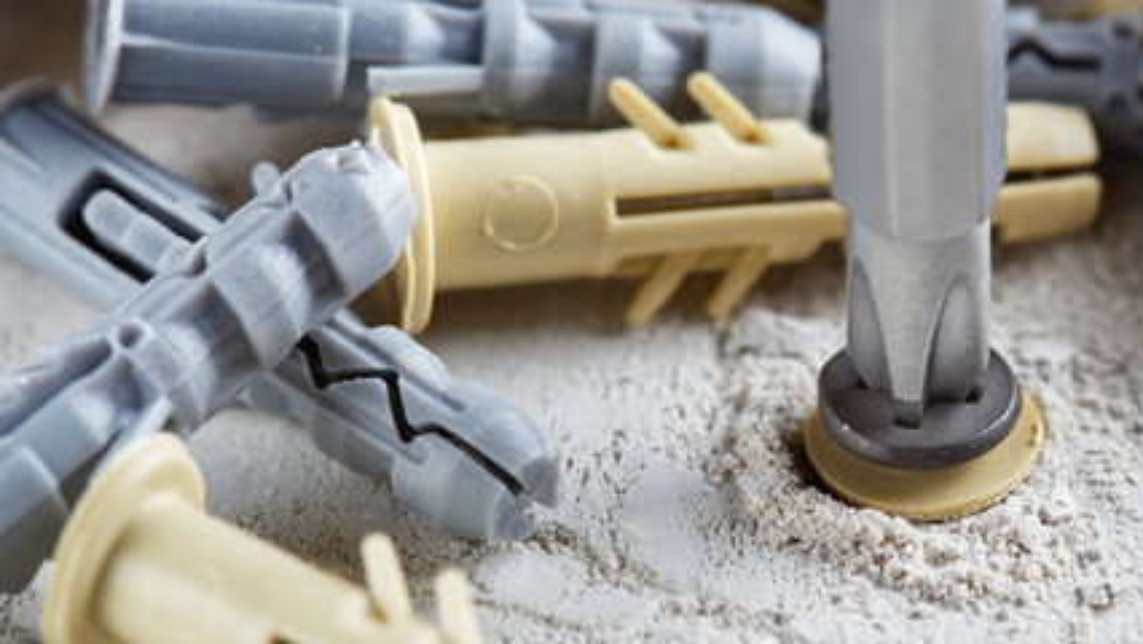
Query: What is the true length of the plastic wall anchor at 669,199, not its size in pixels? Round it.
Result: Around 0.03 meters long.
